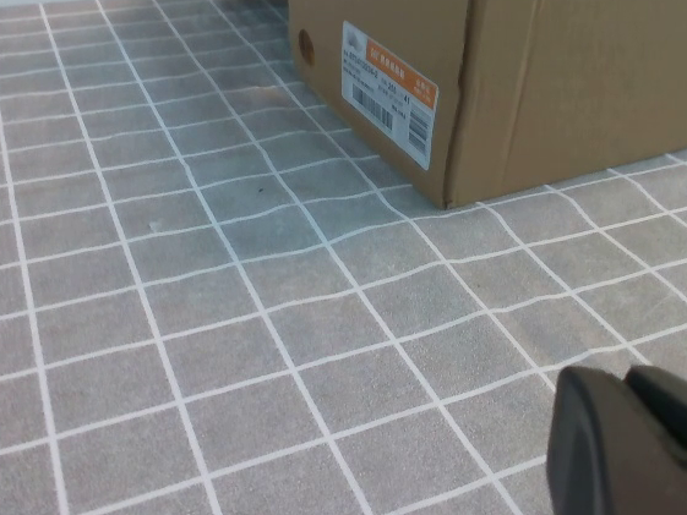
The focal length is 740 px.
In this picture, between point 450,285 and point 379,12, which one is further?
point 379,12

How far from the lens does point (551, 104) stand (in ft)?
1.307

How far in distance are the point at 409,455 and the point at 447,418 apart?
0.025m

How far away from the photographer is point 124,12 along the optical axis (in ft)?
2.108

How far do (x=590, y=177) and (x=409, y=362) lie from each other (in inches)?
7.86

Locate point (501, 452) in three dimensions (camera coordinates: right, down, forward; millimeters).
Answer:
(60, 74, 282)

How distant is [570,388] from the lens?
0.342ft

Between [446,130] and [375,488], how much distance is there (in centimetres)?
19.7

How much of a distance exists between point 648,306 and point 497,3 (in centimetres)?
15.8

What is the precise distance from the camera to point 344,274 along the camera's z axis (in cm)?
36.4

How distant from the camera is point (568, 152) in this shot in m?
0.429

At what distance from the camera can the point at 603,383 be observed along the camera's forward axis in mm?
104

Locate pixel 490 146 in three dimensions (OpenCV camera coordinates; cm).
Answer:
(7.7, -5.9, 39.6)

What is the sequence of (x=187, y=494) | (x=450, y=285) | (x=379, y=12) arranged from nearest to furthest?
(x=187, y=494)
(x=450, y=285)
(x=379, y=12)

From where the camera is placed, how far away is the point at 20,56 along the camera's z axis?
55.9 centimetres

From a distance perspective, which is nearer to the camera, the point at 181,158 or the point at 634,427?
the point at 634,427

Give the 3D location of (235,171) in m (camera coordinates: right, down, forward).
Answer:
(-0.064, -0.051, 0.438)

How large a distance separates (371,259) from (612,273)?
120 millimetres

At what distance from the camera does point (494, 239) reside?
0.393 m

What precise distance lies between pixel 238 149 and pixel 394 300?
0.542 feet

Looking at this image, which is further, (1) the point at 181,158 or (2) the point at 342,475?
(1) the point at 181,158

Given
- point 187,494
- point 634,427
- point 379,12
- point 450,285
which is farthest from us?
point 379,12

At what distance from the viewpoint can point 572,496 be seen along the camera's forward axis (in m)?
0.077
